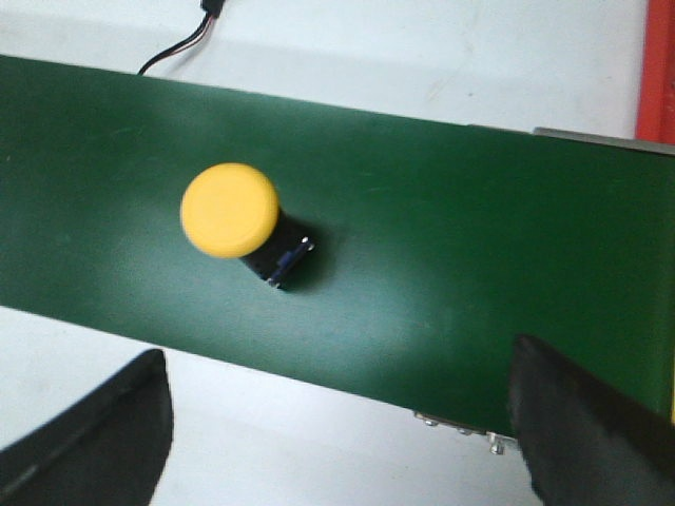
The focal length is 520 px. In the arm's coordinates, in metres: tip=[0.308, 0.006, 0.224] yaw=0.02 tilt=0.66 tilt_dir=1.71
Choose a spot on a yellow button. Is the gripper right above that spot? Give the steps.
Yellow button: at (230, 200)
Going straight down, the gripper lands at: (373, 391)
Offset right in the picture ≈ -0.046 m
Offset up in the picture ≈ 0.065 m
Picture right, in the arm's axes = (cos(yaw), sin(yaw)) = (cos(0.02), sin(0.02)) = (1.000, 0.020)
Picture up, in the arm's axes = (-sin(yaw), cos(yaw)) = (-0.020, 1.000)
Move = offset right * picture right + offset up * picture up = -0.046 * (1.000, 0.020) + 0.065 * (-0.020, 1.000) = (-0.047, 0.064) m
Target = tip + move = (0.308, 0.006) + (-0.047, 0.064) = (0.261, 0.070) m
Distance to move = sqrt((-0.047)^2 + 0.064^2) = 0.079 m
Lined up (within 0.02 m)? 0.079 >= 0.02, so no
